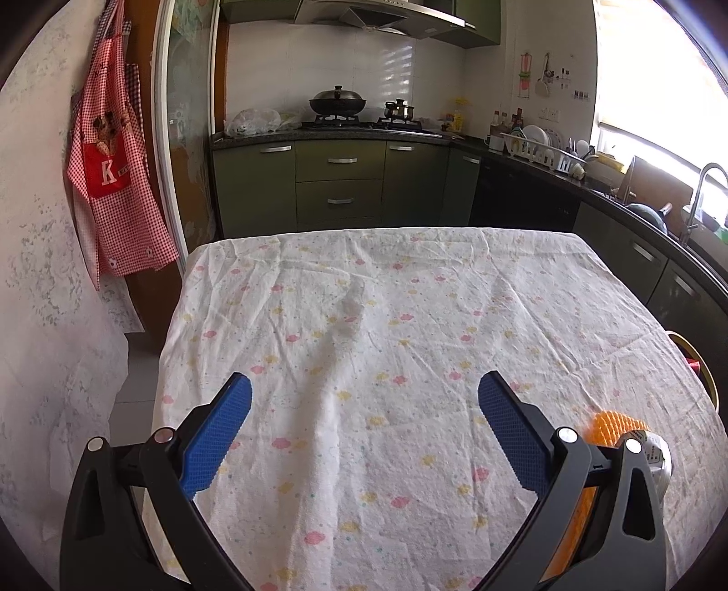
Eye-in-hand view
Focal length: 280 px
The surface at (x=291, y=497) sits 0.116 metres from the camera.
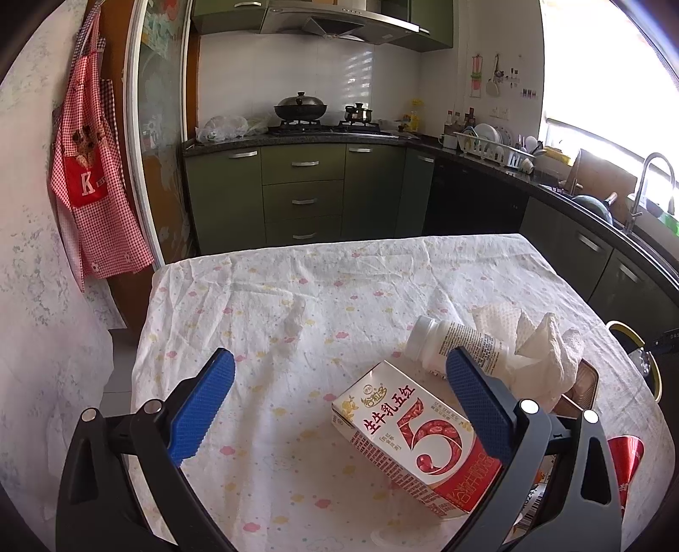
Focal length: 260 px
The surface at (x=233, y=207) sits 1.306 metres from the camera.
